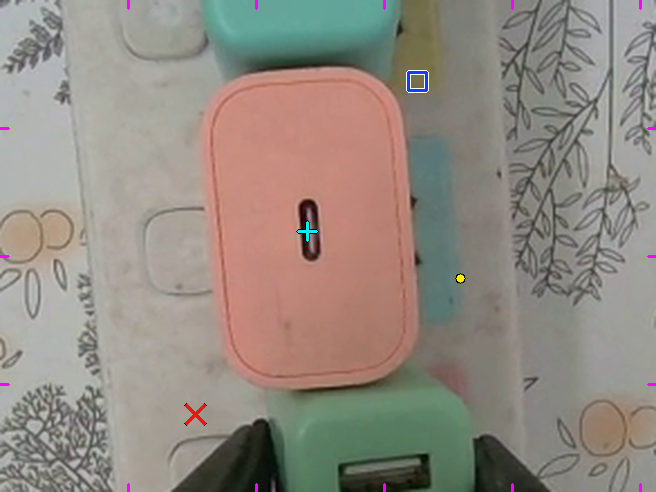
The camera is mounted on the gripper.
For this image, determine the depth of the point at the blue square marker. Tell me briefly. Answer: Around 0.162 m.
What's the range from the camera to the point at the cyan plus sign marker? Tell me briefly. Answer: Approximately 0.120 m.
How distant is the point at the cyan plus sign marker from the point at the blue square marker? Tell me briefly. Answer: 0.053 m
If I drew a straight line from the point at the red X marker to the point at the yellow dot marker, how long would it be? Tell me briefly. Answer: Around 0.054 m, point to point.
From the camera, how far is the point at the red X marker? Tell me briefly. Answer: 0.160 m, roughly.
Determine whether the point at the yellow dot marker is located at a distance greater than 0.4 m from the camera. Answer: No.
